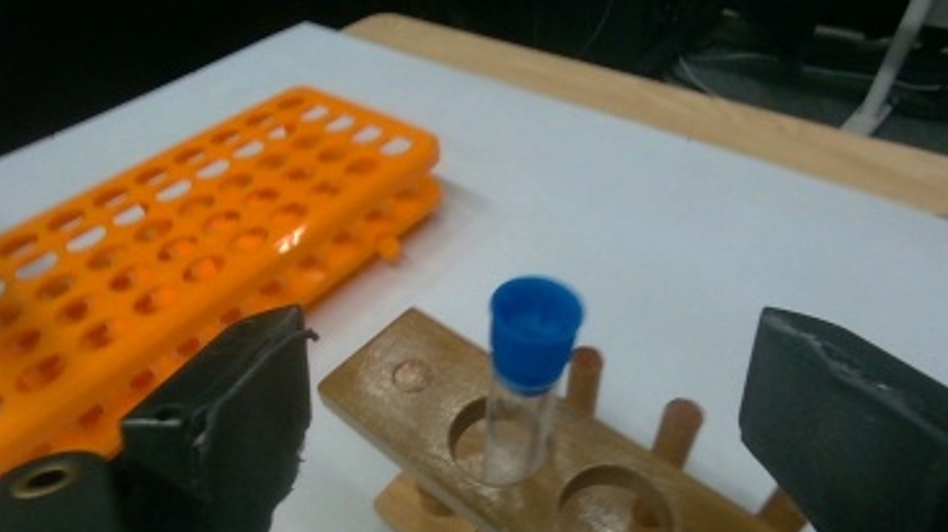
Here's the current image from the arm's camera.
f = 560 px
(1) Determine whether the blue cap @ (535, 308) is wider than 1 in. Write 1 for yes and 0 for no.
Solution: 0
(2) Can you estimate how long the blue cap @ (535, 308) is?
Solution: 0.8 in, roughly.
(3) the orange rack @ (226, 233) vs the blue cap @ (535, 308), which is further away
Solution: Looks like the orange rack.
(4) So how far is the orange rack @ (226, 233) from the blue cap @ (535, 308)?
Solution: I'd say 7.6 in.
